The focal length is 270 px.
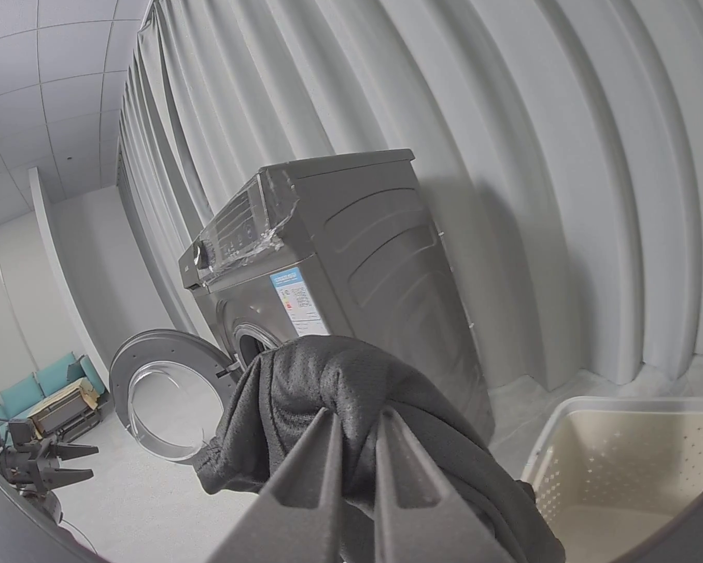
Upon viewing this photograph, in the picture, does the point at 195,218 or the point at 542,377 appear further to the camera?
the point at 195,218

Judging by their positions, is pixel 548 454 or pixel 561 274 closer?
pixel 548 454

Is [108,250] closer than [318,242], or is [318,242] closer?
[318,242]

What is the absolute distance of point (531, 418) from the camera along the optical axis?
69.8 centimetres

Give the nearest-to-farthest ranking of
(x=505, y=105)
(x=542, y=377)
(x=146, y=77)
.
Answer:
(x=505, y=105)
(x=542, y=377)
(x=146, y=77)

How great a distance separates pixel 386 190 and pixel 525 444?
0.791 m

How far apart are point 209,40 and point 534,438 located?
218.2 centimetres

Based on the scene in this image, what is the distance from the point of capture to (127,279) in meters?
3.422

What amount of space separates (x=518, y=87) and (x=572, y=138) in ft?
0.649

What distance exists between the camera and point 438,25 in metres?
0.490

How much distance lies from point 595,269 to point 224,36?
1746 millimetres

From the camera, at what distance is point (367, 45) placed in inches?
24.66

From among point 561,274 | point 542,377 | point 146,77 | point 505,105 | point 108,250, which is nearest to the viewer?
point 505,105

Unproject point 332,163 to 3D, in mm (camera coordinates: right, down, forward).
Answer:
(-29, -181, 390)

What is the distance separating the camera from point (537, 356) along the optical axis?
74.6 centimetres

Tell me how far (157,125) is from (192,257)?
1.620 metres

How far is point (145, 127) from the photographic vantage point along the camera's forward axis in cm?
150.0

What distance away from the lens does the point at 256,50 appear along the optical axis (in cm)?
83.7

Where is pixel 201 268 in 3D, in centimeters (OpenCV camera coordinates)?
(-30.9, -2.5, 51.2)

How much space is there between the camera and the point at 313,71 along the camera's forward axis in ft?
2.446

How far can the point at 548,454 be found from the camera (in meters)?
0.321

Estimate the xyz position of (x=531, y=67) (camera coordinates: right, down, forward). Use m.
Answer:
(0.445, -0.516, 0.463)

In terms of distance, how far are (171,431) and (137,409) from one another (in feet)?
0.413
